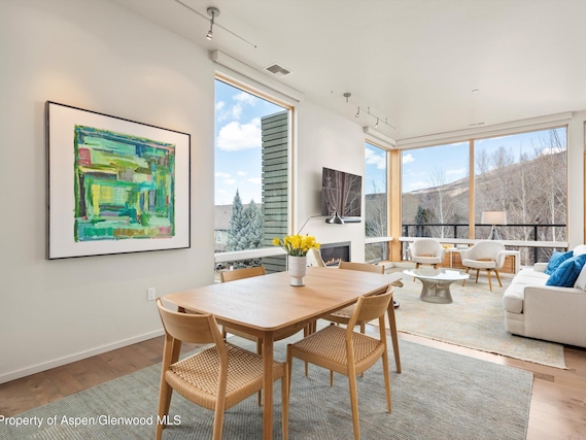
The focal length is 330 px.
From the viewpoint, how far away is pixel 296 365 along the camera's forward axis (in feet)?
8.39

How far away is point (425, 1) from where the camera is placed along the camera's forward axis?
9.06 feet

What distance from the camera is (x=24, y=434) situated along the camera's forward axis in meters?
1.69

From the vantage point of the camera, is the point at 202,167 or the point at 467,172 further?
the point at 467,172

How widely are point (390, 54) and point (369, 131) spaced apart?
2901 mm

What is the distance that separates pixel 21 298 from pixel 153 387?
3.77 feet

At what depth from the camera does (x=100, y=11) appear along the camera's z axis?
2653 mm

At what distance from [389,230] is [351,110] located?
3361mm

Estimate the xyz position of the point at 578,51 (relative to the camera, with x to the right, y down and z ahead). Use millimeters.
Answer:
(3047, -1806, 3570)

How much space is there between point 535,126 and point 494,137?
68cm

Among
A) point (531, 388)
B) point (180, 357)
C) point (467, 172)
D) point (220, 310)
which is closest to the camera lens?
point (220, 310)

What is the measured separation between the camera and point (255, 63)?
12.6ft

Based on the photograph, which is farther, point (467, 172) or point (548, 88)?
point (467, 172)

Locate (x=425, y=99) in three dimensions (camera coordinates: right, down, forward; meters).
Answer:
(2.02, -1.84, 5.03)

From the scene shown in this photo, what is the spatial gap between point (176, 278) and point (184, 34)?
241cm

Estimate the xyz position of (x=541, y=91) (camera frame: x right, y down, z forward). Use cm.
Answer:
(349, -181, 469)

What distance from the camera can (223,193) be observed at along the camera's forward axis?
381cm

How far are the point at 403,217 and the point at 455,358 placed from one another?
5.30 metres

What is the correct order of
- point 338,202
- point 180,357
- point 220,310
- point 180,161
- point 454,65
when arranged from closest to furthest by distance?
point 220,310 → point 180,357 → point 180,161 → point 454,65 → point 338,202

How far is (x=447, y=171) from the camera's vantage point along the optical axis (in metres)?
7.16

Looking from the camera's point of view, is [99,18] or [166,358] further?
[99,18]

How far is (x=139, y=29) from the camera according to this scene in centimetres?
291

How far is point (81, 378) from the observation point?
7.49 feet
